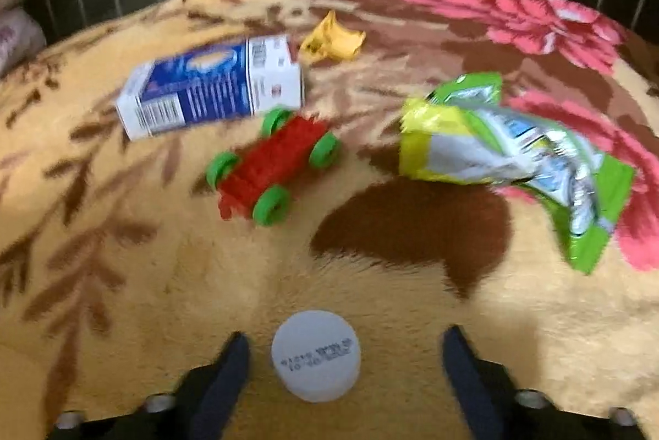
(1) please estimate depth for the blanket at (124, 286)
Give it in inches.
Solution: 5.3 in
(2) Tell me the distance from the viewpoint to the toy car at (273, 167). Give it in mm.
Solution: 152 mm
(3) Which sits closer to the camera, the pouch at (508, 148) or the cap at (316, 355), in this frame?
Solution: The cap
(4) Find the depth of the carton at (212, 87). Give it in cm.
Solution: 16.6 cm
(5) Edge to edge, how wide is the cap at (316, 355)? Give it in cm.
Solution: 3.0 cm
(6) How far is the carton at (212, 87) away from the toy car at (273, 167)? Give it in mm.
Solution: 71 mm
